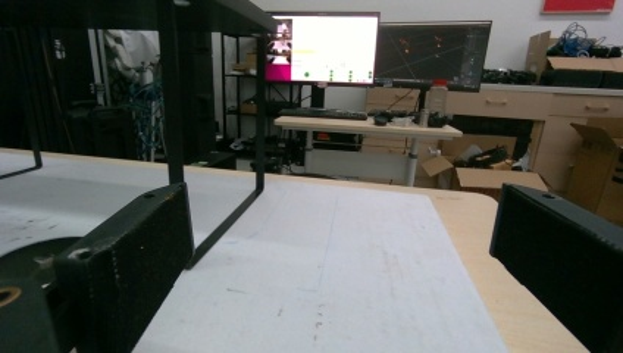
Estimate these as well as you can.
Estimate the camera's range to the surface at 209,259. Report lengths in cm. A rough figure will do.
Approximately 27 centimetres.

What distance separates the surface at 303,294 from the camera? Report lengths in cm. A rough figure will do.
Approximately 24 centimetres.

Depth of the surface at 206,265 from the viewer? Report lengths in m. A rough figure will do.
Approximately 0.26 metres.

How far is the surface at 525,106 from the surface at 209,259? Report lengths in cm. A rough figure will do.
Approximately 259 centimetres.

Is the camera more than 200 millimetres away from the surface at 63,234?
Yes.

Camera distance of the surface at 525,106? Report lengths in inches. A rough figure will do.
Approximately 88 inches.

